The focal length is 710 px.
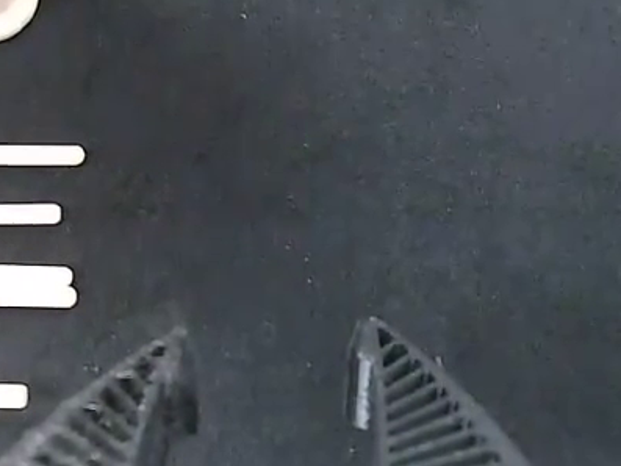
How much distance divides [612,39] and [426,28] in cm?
6.4

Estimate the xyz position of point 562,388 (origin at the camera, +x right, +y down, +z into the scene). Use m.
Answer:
(0.070, 0.043, 0.203)

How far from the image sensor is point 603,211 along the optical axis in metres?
0.23

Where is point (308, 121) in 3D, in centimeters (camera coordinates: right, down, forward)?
(-0.1, -3.5, 22.4)

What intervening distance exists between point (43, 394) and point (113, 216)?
5.4cm

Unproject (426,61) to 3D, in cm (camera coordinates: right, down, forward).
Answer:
(3.8, -5.6, 24.0)

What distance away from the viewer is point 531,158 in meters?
0.23

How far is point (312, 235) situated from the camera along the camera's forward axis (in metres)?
0.21

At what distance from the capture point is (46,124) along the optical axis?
0.21 metres

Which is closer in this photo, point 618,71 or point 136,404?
point 136,404

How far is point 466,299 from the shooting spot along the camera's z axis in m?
0.21

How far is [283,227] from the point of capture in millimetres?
209

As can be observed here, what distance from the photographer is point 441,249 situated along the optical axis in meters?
0.21

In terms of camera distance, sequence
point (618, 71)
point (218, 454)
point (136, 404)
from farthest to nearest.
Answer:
point (618, 71) > point (218, 454) > point (136, 404)

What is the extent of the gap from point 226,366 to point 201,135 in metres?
0.07

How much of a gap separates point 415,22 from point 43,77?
0.12 meters

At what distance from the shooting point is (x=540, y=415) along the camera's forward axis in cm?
19.9

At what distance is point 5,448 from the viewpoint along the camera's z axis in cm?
17.3

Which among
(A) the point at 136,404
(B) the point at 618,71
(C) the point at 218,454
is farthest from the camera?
(B) the point at 618,71

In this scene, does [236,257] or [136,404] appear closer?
[136,404]

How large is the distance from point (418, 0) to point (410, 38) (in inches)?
0.64

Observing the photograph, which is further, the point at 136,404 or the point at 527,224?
the point at 527,224

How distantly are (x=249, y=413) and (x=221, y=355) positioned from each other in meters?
0.02
